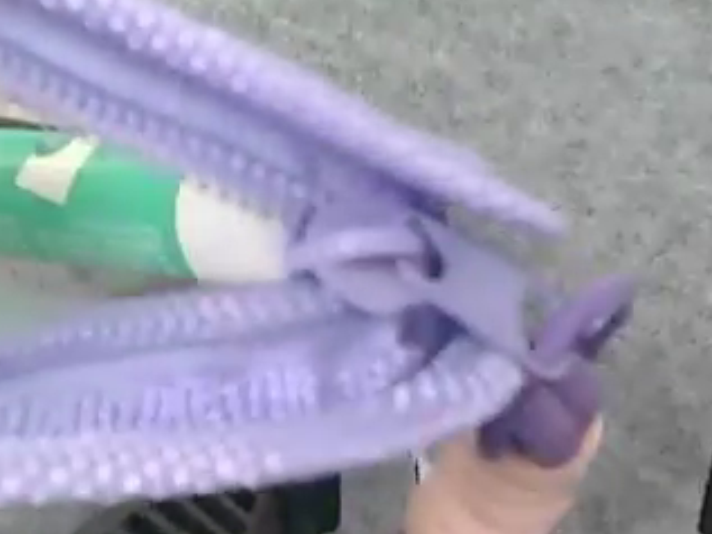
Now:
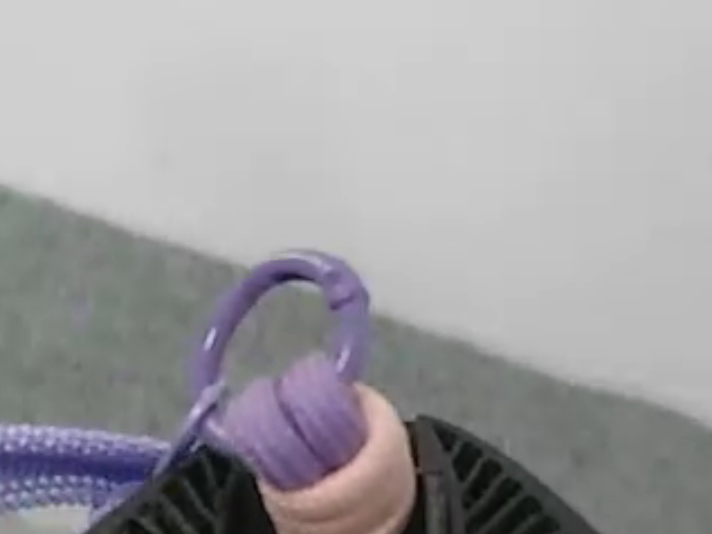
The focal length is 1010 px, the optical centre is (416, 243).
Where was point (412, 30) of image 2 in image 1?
out of view
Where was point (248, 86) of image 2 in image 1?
out of view
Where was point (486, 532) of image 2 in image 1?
on the gripper
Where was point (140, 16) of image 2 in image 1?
out of view
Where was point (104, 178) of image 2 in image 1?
out of view
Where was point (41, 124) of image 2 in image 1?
out of view
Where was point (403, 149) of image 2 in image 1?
out of view
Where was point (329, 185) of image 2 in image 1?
out of view
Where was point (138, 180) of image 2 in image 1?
out of view
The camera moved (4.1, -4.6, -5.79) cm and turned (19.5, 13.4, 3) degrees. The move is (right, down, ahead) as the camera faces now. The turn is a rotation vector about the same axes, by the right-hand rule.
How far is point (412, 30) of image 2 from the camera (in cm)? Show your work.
Match in image 1: out of view, so can't triangulate
Depth: about 43.0 cm
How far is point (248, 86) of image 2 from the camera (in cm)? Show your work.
Match in image 1: out of view, so can't triangulate
Depth: about 45.5 cm
